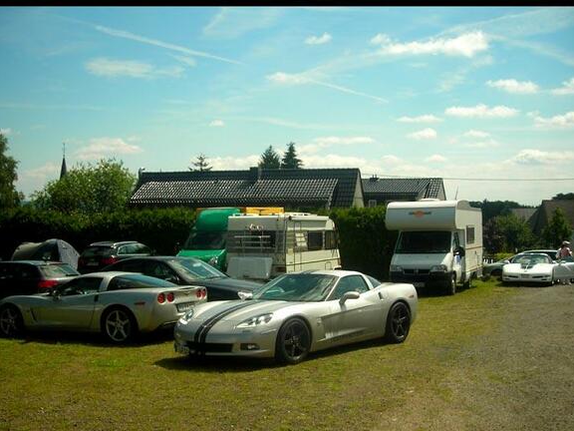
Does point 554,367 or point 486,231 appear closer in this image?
point 554,367

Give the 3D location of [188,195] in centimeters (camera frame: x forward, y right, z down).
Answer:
(4987, -699, -146)

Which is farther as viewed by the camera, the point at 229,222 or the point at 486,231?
the point at 486,231

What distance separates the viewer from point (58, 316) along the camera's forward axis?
1333 centimetres

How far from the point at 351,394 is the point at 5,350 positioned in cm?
699

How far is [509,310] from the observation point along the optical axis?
17297mm

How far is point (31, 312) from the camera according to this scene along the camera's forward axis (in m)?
13.6

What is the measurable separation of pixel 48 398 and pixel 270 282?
15.0 ft

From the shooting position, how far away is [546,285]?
83.4 feet

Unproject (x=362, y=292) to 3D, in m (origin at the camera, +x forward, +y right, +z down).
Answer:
(11.92, 1.28, 1.31)

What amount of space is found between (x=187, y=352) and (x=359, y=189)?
41374mm

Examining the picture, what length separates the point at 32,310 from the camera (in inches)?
536

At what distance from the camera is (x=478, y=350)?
36.6 feet

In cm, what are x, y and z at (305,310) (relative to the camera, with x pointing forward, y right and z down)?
(1060, 28, 144)

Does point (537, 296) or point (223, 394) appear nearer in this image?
point (223, 394)

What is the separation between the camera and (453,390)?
8.28 m

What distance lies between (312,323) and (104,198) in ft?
164

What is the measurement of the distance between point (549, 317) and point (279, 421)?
1030cm

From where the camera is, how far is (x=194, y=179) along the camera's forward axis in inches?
2052

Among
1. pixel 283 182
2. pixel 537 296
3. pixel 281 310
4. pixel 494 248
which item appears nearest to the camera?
pixel 281 310

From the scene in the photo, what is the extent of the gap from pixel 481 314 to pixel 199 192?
117 ft

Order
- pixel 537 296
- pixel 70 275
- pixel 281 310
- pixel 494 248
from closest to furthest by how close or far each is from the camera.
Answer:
1. pixel 281 310
2. pixel 70 275
3. pixel 537 296
4. pixel 494 248

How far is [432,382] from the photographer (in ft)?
28.8
